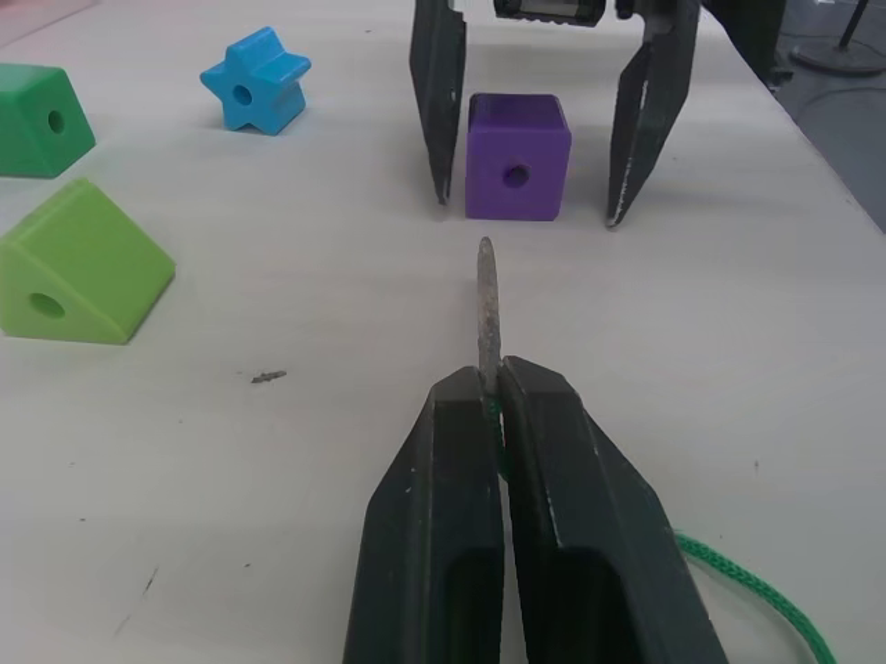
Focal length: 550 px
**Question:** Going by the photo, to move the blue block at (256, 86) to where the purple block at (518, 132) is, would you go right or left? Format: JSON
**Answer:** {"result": "right"}

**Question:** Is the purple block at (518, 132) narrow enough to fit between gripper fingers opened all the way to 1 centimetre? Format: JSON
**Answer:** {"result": false}

